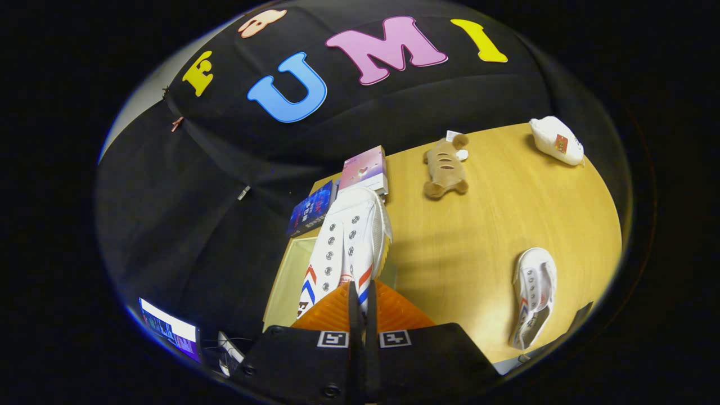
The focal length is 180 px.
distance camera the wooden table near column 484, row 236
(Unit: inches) Its depth is about 12.9 inches.
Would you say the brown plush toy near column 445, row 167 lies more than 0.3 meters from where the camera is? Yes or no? yes
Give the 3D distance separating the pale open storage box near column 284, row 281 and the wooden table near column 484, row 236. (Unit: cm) roughly 43.8 centimeters
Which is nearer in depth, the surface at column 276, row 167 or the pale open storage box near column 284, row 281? It's the pale open storage box near column 284, row 281.
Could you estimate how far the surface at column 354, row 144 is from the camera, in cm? The camera is 74.5 centimeters from the surface at column 354, row 144.
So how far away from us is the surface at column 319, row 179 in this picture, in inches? 37.6 inches, roughly.
